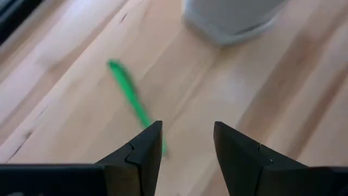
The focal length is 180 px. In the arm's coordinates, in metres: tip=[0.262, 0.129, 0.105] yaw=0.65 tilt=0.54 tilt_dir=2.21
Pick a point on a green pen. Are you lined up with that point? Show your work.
Green pen: at (131, 98)
Going straight down, the gripper lands at: (182, 132)
Offset right in the picture ≈ -0.067 m
Offset up in the picture ≈ 0.043 m
Picture right, in the arm's axes = (cos(yaw), sin(yaw)) = (cos(0.65), sin(0.65)) = (0.796, 0.605)
Picture up, in the arm's axes = (-sin(yaw), cos(yaw)) = (-0.605, 0.796)
Move = offset right * picture right + offset up * picture up = -0.067 * (0.796, 0.605) + 0.043 * (-0.605, 0.796) = (-0.079, -0.006) m
New position = tip + move = (0.262, 0.129) + (-0.079, -0.006) = (0.183, 0.123) m
Length of the move = sqrt((-0.079)^2 + (-0.006)^2) = 0.079 m
Lined up (within 0.02 m)? 0.079 >= 0.02, so no
